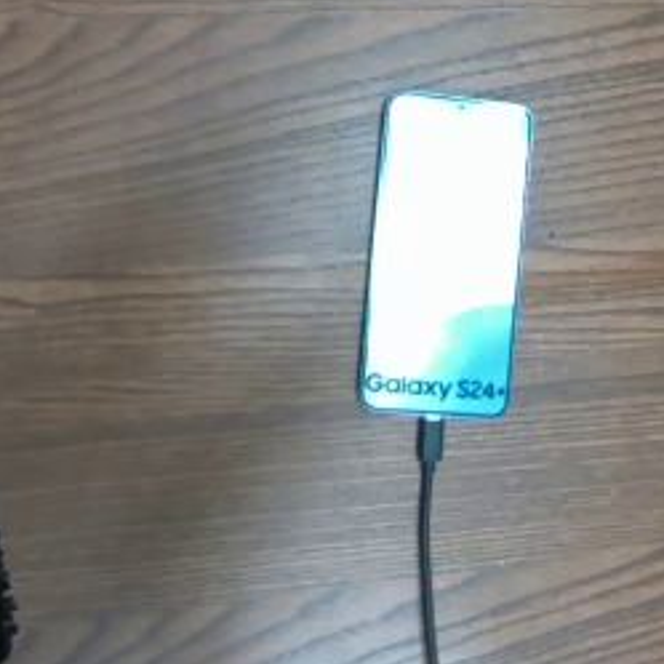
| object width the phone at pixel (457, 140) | 7 centimetres |
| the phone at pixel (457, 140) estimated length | 16 centimetres |
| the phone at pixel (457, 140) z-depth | 44 centimetres |
